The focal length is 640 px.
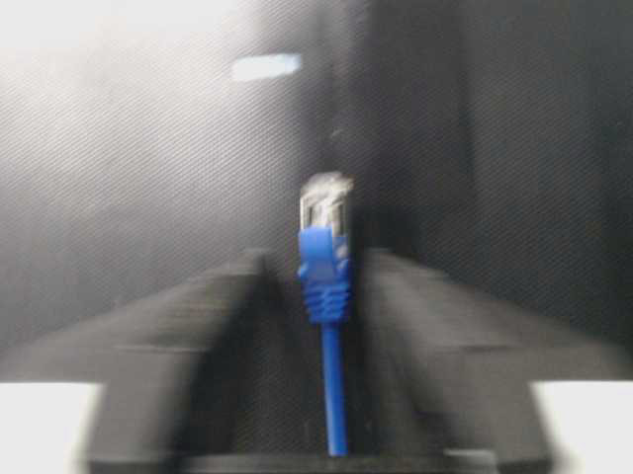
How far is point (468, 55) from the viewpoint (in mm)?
180

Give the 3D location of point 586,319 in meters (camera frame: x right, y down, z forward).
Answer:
(0.070, 0.019, 0.163)

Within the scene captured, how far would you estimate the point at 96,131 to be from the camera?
18.6 cm

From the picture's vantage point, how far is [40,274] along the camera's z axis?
7.06 inches

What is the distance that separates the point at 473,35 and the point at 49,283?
0.137m

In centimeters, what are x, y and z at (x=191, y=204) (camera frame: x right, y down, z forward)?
(-3.4, -1.2, 17.9)

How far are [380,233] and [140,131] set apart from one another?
7.5 centimetres

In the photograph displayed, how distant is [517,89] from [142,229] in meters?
0.111

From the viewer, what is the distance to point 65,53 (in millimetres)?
192

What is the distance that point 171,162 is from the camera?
182 millimetres

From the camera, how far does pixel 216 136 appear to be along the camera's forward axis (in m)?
0.182

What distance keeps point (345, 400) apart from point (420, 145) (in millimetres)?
72

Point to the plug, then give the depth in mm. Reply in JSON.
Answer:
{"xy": [325, 232], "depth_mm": 167}

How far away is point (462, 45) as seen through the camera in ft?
0.592

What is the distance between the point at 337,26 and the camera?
0.184m
